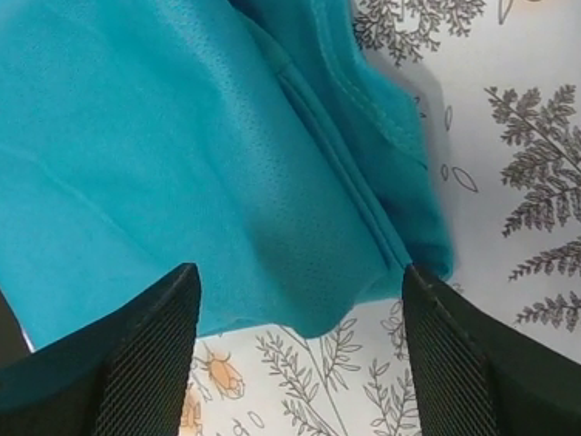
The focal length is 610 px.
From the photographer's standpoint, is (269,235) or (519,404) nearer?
(519,404)

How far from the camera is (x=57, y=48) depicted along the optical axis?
0.192m

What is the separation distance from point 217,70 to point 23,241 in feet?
0.509

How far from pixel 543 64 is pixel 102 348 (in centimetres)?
12.4

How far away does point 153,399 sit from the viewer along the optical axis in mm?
107

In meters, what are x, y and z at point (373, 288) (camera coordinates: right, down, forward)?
(0.025, 0.021, 0.181)

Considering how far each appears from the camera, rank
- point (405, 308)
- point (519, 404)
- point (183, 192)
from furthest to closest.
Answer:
point (183, 192) > point (405, 308) > point (519, 404)

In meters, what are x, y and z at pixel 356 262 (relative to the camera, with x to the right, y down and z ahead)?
(0.017, 0.012, 0.161)

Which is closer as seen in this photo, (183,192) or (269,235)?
(269,235)

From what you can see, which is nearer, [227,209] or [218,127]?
[218,127]

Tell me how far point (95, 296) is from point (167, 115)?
0.331ft

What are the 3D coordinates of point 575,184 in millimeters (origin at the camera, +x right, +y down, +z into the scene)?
(73, -9, 153)

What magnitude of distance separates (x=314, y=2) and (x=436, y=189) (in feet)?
0.216

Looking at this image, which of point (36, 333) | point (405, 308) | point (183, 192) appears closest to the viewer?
point (405, 308)

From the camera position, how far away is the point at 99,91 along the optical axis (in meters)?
0.193

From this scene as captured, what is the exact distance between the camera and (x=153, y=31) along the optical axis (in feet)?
0.505

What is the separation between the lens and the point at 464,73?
0.163 metres

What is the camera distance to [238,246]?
6.96 inches

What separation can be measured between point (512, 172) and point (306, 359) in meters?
0.104

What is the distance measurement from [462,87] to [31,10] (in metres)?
0.135

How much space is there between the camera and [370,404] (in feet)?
0.695

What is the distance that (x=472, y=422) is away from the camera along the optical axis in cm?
8.8

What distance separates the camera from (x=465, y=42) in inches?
6.31
